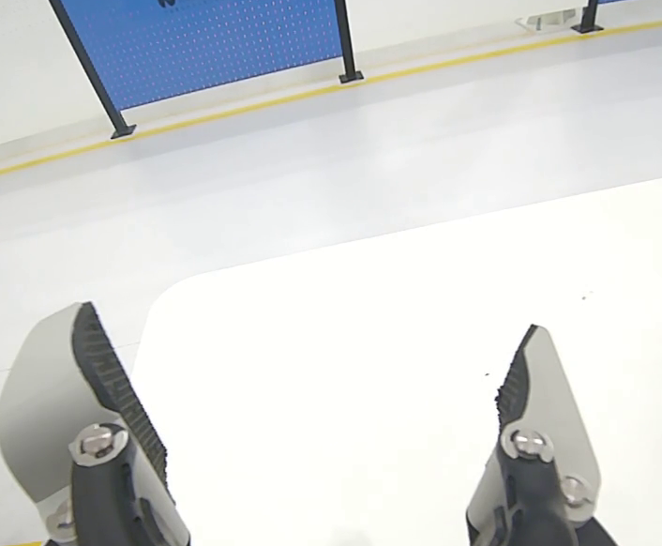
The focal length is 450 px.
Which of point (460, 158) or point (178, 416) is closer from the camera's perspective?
point (178, 416)

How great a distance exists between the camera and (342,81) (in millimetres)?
2757

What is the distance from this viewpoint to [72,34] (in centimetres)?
250.7

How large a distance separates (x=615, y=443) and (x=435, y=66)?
2.791m

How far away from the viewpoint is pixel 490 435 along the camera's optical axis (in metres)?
0.283

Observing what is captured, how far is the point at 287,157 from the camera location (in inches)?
86.62

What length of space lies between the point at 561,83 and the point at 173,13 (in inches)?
79.82

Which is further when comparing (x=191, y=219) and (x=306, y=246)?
(x=191, y=219)

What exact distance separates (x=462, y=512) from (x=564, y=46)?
9.771 feet

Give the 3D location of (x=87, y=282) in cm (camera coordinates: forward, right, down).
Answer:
(176.1, -95.7, 3.8)

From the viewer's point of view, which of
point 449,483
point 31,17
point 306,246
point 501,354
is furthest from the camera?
point 31,17

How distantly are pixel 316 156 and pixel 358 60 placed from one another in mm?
910

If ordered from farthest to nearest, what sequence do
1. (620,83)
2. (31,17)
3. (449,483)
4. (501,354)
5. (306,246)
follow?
1. (31,17)
2. (620,83)
3. (306,246)
4. (501,354)
5. (449,483)

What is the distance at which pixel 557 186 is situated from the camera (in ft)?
5.390

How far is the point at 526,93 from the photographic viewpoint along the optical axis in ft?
7.299

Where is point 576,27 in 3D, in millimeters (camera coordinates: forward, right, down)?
(2709, 1440, -1442)

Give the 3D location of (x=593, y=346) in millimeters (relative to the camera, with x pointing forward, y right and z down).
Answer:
(319, 192, 53)

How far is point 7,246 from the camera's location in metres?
2.097

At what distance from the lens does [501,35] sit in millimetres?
2744

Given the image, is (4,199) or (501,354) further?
(4,199)

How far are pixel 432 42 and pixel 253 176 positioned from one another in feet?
4.575

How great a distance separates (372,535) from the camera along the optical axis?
25.0cm

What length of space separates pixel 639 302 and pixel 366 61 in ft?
8.758
